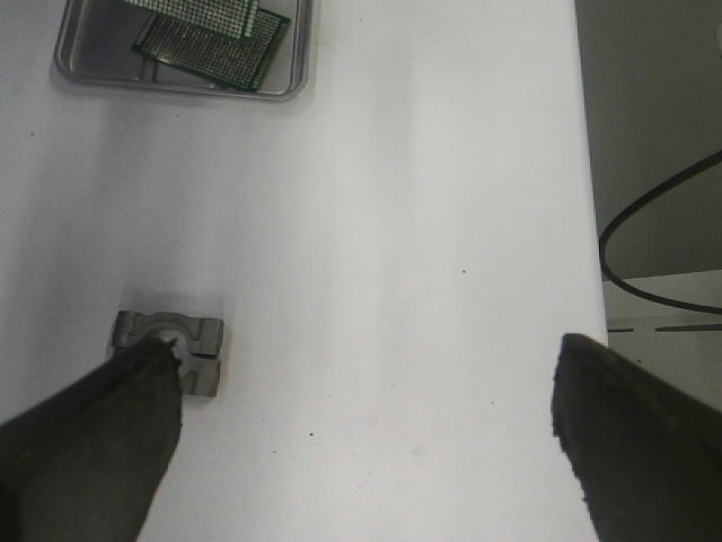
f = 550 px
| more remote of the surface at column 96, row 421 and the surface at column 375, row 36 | surface at column 375, row 36 |
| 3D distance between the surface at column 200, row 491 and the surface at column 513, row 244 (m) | 0.212 |
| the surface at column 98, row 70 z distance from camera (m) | 0.326 |
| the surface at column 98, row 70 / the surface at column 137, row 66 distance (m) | 0.022 |
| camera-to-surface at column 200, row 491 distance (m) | 0.272 |
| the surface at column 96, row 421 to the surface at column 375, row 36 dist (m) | 0.322 |
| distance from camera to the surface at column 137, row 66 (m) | 0.329 |
